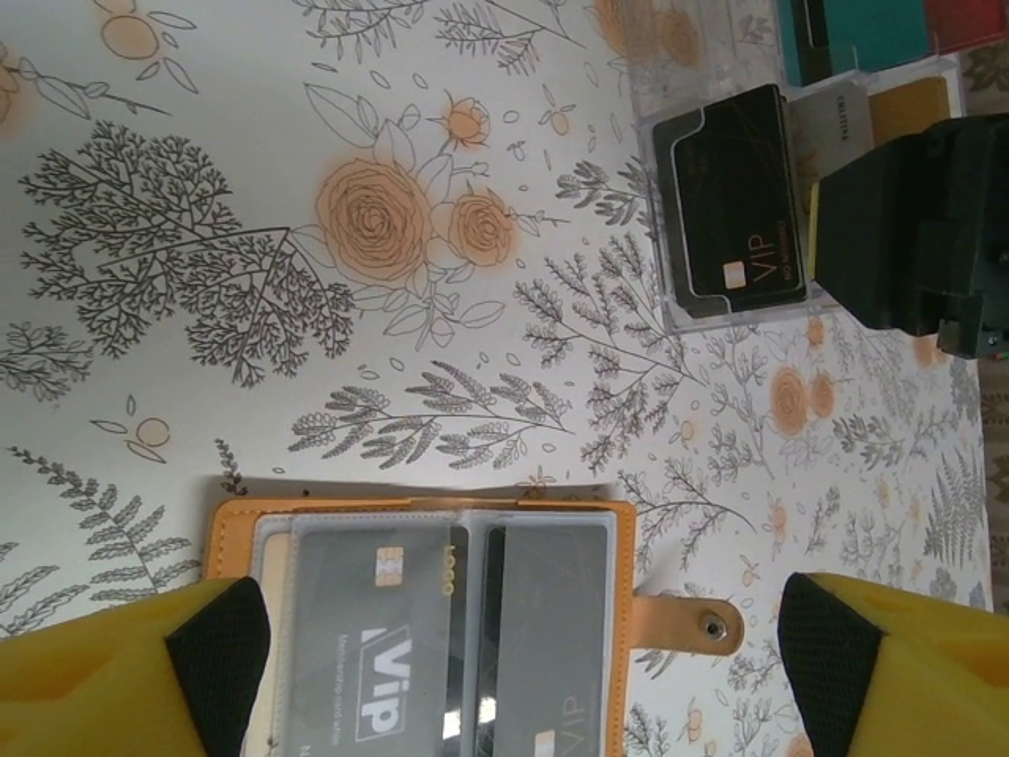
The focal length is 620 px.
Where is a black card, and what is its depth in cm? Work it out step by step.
Location: (722, 169)
Edge pixels: (715, 105), (742, 310)
Size in the image = √((742 - 715)² + (310 - 105)²) = 207 px
Physical size ≈ 8.9 cm
Distance from the camera = focal length × physical size / size in the image = 620 × 8.9 / 207 = 26.7 cm
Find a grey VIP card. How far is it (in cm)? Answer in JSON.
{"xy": [372, 587], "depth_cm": 17.6}
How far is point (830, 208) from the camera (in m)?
0.212
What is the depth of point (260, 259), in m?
0.175
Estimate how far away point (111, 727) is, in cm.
6.0
